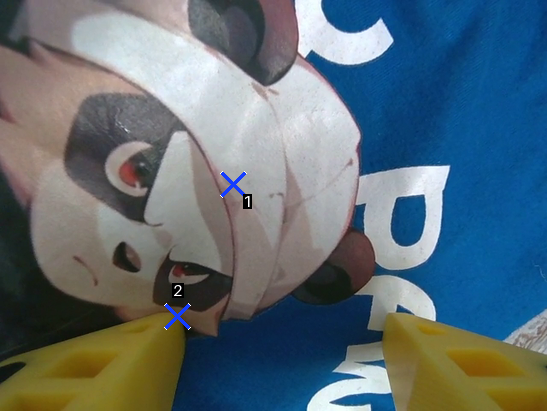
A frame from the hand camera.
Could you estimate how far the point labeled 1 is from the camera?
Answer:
roughly 0.077 meters
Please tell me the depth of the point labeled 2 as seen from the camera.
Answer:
roughly 0.089 meters
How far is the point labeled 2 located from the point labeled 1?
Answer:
roughly 0.040 meters
